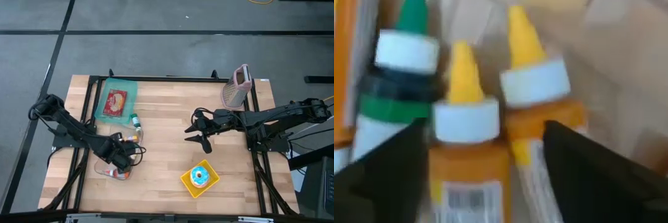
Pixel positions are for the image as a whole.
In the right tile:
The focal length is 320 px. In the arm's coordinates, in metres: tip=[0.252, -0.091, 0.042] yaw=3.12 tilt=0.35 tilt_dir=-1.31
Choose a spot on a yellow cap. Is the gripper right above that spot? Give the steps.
Yellow cap: pixel (466, 133)
Where the gripper would land: (484, 124)
Offset right in the image ≈ -0.007 m
Offset up in the image ≈ -0.004 m
Image right, in the arm's axes = (cos(yaw), sin(yaw)) = (cos(3.12), sin(3.12)) = (-1.000, 0.022)
Image up, in the arm's axes = (-sin(yaw), cos(yaw)) = (-0.022, -1.000)
Move = offset right × image right + offset up × image up = -0.007 × (-1.000, 0.022) + (-0.004) × (-0.022, -1.000) = (0.007, 0.004) m
New position = tip + move = (0.252, -0.091) + (0.007, 0.004) = (0.259, -0.087) m
Distance to move = √(0.007² + 0.004²) = 0.008 m
Lined up (within 0.02 m)? 0.008 < 0.02, so yes
